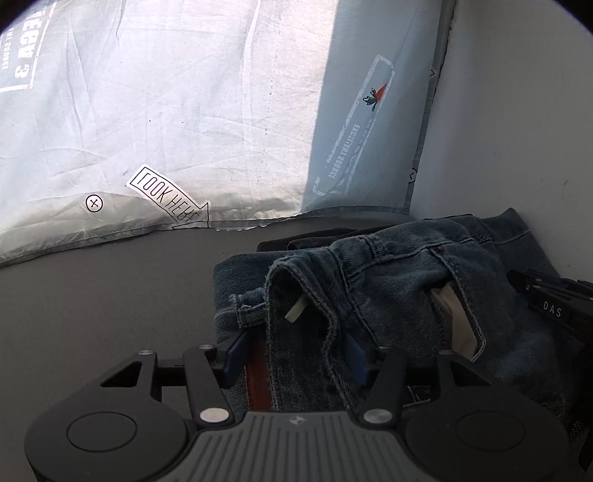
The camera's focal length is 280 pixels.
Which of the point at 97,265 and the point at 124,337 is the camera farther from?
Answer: point at 97,265
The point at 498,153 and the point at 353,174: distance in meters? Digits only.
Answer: 0.213
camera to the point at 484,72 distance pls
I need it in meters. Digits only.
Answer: 0.250
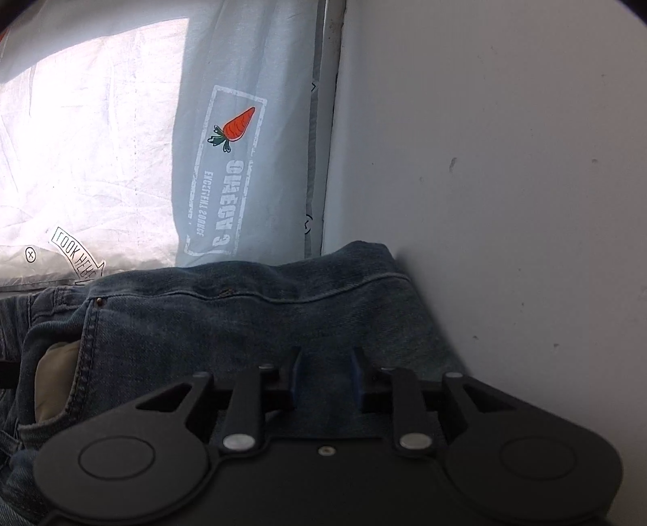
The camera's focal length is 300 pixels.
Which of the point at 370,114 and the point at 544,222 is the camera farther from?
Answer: point at 370,114
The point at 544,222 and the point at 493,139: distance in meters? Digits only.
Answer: 0.048
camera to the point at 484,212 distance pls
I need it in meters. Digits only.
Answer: 0.125
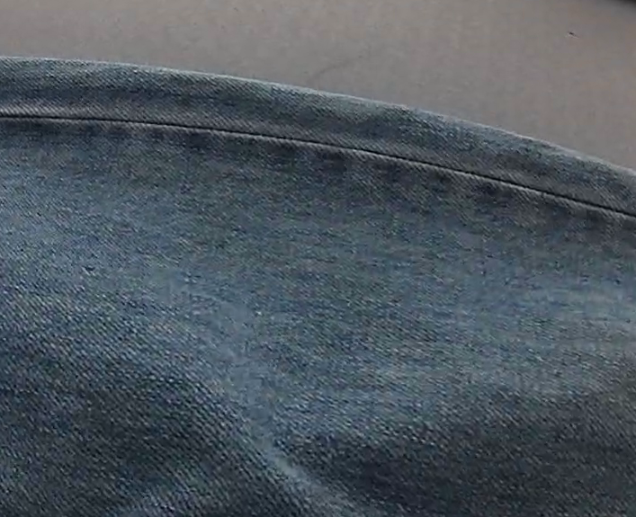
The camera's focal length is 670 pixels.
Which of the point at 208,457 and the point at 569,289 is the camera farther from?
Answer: point at 569,289
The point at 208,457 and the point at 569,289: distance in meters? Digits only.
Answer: 0.122
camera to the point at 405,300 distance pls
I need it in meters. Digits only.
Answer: 0.196
